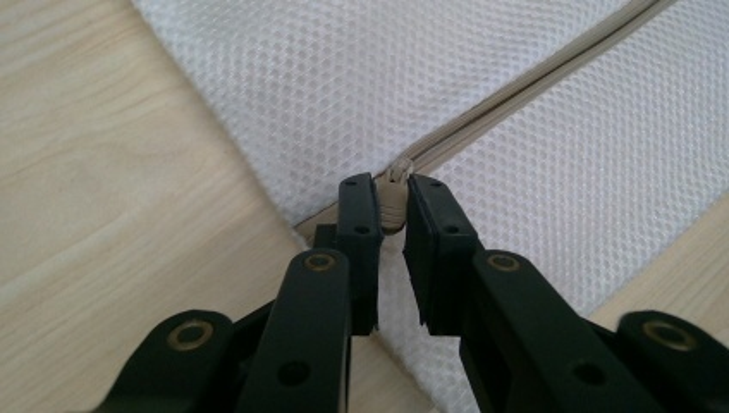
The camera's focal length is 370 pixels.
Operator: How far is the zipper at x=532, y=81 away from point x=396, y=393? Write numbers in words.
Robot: thirteen centimetres
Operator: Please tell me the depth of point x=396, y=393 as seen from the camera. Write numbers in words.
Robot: thirteen centimetres
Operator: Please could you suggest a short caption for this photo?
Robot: Gripper at a mesh bag-like item's zipper
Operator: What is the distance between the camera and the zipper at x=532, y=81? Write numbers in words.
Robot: fifteen centimetres
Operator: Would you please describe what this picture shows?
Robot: A black two-fingered gripper holds the beige pull of a zipper on a white mesh fabric item lying on a light wood-grain surface.
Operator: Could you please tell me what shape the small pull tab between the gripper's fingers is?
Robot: The pull tab is a small, rounded oval.
